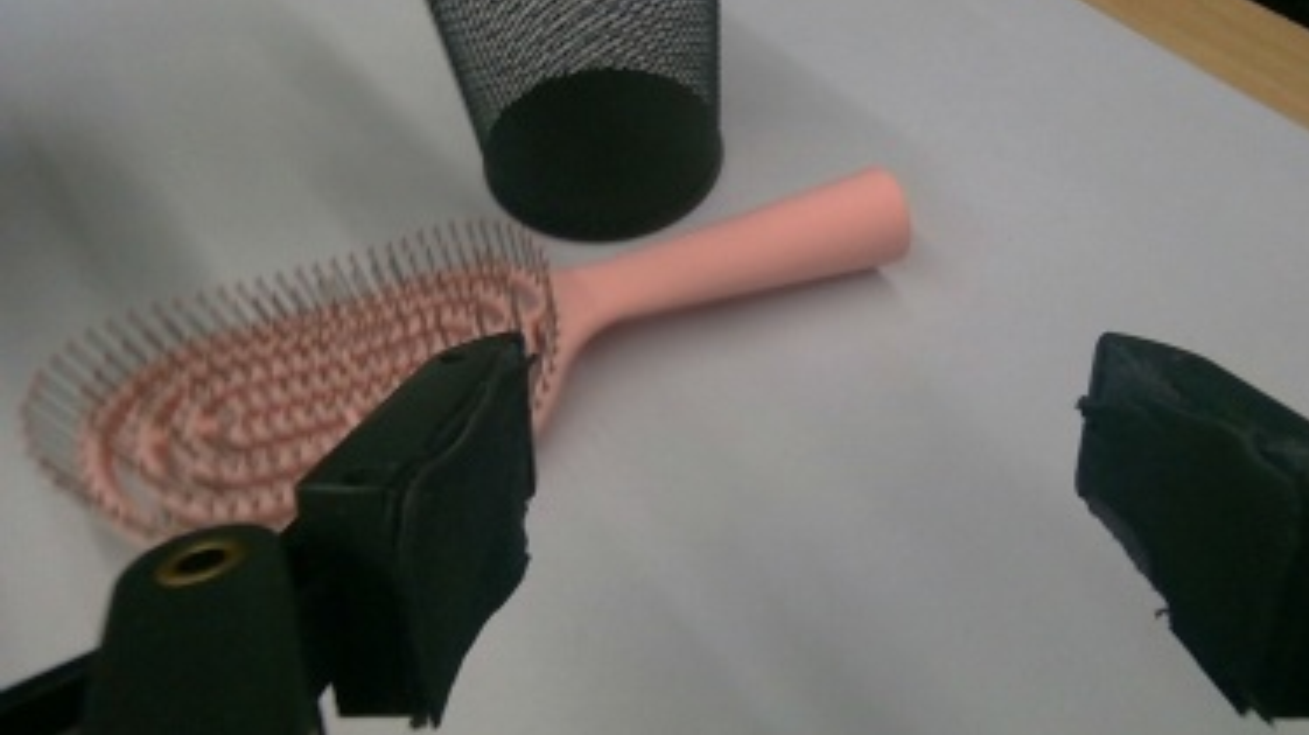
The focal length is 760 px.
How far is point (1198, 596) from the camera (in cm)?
7.6
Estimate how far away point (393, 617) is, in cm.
6.3
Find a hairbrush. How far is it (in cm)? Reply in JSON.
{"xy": [197, 400], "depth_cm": 19.6}
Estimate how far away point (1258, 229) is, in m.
0.257
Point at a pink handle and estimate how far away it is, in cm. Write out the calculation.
Pixel: (838, 229)
Edges: (596, 309), (905, 206)
Size in pixels = sqrt((905 - 596)^2 + (309 - 206)^2) = 326 px
Physical size ≈ 9.4 cm
Distance = focal length * physical size / size in pixels = 760 * 9.4 / 326 = 21.9 cm
